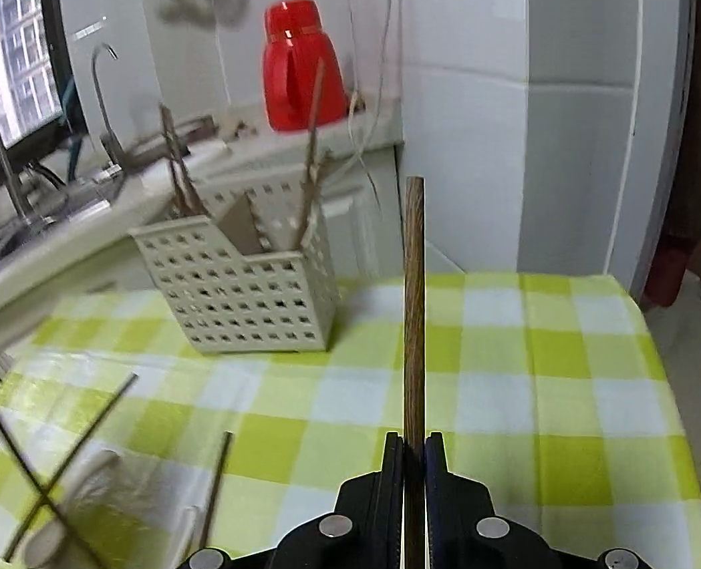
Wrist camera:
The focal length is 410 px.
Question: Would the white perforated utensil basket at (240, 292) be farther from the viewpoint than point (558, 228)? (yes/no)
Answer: No.

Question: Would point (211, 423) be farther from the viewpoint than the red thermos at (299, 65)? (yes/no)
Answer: No.

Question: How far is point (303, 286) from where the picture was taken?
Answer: I'd estimate 31.9cm.

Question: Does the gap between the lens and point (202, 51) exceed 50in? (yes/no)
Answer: No.

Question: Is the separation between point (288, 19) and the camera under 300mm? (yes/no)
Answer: No.

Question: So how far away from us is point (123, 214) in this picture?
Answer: Roughly 54.6cm from the viewpoint.

